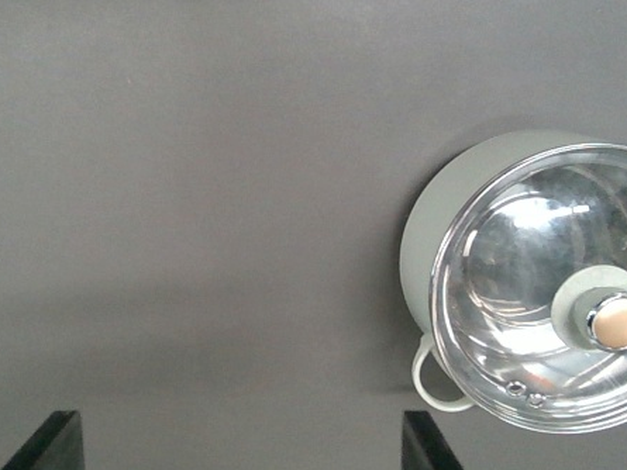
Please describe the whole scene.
A pale pot with a shiny see-through lid sits on the right side of a plain grey surface, partly cut off by the edge of the photo. The rest of the surface is mostly empty. Two dark gripper fingers reach in from the bottom edge.

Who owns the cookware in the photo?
I can't tell from the photo.

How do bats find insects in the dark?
Many bats make high-pitched calls and listen for the echoes that bounce back.

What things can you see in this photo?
A pale pot with a clear lid on a plain grey surface, and two dark gripper fingers at the bottom edge.

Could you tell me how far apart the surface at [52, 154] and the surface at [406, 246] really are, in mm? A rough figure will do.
364

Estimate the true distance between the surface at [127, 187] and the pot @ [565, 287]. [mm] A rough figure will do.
405

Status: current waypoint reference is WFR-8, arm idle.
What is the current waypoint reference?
It's WFR-8.

